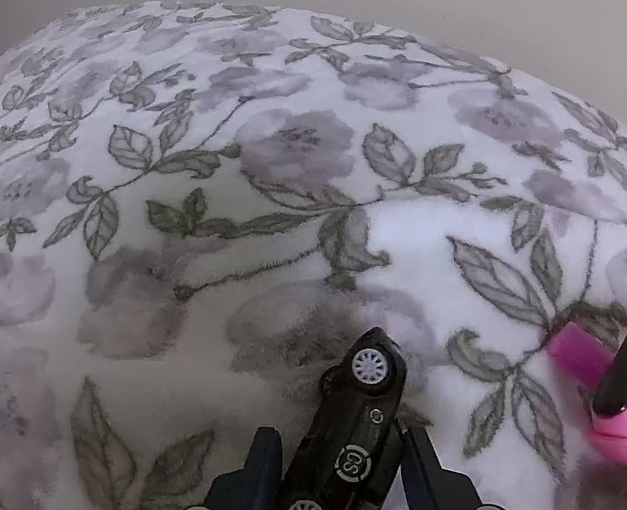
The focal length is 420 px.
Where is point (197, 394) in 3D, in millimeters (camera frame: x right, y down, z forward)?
(-41, 48, 136)

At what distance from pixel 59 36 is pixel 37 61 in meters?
0.073

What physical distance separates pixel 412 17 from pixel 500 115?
0.493ft

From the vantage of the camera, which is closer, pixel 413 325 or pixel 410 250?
pixel 413 325

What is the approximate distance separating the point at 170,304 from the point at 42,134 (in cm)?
20.1

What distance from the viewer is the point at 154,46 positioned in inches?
12.66

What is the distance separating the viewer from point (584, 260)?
17.3 cm

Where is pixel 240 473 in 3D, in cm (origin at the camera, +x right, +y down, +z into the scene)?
(-1.9, 5.2, 9.0)

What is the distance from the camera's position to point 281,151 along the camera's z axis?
0.216 metres

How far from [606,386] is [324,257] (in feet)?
0.399

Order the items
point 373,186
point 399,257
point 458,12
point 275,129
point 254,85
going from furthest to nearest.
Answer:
point 458,12 > point 254,85 > point 275,129 > point 373,186 > point 399,257

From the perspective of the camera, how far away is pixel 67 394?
13.3cm

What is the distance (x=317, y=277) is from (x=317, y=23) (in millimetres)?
274

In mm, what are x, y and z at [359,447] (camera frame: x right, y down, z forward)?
(12, 51, 102)

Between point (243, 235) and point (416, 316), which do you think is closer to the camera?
point (416, 316)

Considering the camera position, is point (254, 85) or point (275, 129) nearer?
point (275, 129)

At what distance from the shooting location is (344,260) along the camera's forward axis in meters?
0.172

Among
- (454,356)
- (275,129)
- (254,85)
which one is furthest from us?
(254,85)

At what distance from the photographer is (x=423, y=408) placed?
13.3cm

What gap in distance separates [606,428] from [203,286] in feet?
0.530

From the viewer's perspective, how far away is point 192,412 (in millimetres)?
132

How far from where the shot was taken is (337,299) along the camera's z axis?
0.160 m

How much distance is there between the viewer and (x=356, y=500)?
3.72 inches
